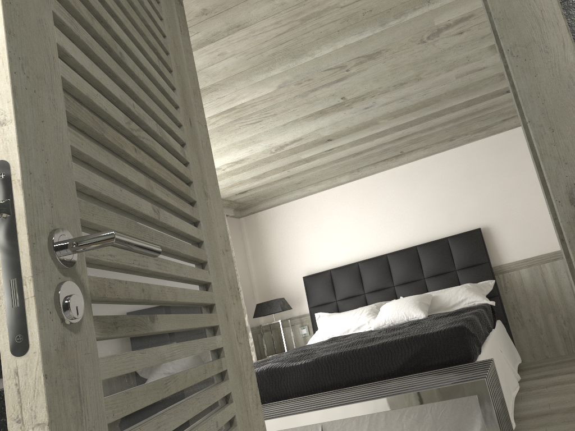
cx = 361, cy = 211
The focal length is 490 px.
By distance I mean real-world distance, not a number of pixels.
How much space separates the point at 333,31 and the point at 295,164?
2.58 m

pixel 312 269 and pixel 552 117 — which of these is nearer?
pixel 552 117

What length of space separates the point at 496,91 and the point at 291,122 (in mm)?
2080

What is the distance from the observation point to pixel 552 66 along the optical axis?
1176mm

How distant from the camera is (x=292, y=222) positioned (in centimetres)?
680

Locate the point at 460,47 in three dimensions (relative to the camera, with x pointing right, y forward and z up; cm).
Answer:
(78, 382, 128)

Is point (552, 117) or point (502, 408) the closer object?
point (552, 117)

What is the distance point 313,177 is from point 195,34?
3.51 meters

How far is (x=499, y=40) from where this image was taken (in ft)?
4.28

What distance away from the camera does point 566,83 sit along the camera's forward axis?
1.16 metres

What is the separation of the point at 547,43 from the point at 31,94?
107 centimetres

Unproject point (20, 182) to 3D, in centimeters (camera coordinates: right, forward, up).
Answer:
(-47, 68, 4)

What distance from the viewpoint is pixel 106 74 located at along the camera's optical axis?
3.66ft

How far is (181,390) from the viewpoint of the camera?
112cm

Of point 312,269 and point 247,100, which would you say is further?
point 312,269

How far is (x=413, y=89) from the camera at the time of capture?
14.3 feet

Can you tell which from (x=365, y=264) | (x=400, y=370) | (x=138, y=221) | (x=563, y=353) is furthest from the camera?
(x=365, y=264)

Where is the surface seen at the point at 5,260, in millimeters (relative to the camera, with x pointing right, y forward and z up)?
(-474, 654, -65)

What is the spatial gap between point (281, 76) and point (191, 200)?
2.27m

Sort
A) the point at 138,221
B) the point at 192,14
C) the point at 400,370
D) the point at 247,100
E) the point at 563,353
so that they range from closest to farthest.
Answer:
the point at 138,221
the point at 192,14
the point at 400,370
the point at 247,100
the point at 563,353

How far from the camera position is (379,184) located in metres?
6.46

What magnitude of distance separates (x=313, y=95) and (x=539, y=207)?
319 cm

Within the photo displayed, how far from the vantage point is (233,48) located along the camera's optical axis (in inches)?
122
